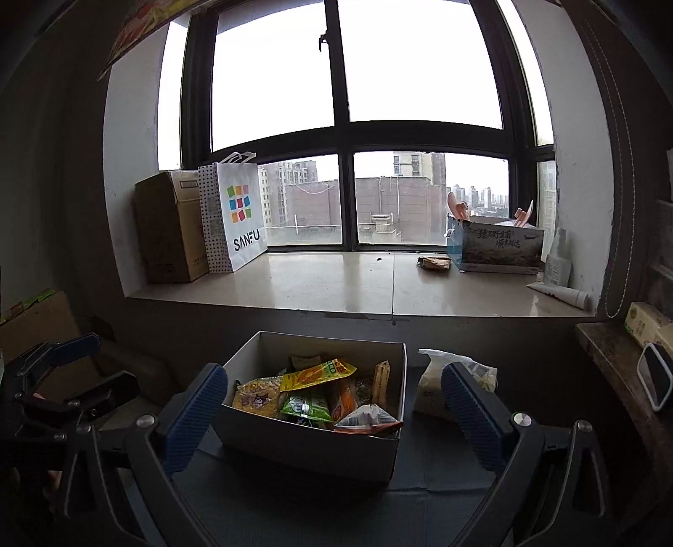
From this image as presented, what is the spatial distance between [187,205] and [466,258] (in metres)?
0.931

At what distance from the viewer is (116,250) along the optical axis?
2.232 ft

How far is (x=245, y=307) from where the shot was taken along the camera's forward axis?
23.53 inches

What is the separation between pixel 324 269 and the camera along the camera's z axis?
0.835m

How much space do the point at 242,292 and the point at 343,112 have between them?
0.787 metres

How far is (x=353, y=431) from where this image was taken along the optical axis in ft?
0.861

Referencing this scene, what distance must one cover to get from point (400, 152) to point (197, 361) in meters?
1.055

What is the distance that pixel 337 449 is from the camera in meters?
0.281

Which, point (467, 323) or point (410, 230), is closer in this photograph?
point (467, 323)

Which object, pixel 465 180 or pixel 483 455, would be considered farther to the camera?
pixel 465 180

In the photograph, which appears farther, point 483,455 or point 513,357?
point 513,357

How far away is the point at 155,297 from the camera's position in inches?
27.80

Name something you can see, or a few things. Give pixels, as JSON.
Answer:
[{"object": "white bag", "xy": [437, 391]}]

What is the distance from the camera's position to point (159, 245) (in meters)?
0.774

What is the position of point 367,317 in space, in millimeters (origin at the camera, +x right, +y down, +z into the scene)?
(75, 54, 534)

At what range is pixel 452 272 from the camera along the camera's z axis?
72.9cm

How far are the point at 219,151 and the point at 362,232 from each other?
80.0 cm

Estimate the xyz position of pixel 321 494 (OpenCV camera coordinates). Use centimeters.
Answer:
(-1.4, 29.0, 28.6)
